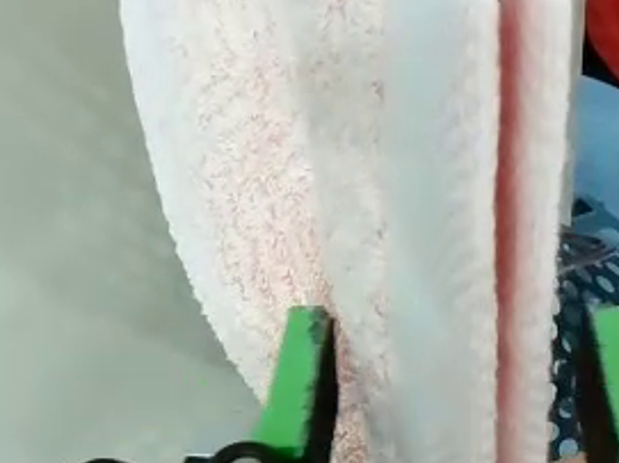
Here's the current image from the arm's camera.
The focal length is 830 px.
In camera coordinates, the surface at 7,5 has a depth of 0.466 m.
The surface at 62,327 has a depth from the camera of 0.544 m.
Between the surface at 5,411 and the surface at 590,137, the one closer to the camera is the surface at 5,411.
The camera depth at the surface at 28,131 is 0.496 m.
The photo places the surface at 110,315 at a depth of 0.552 m.
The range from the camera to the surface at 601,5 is 0.580 m.
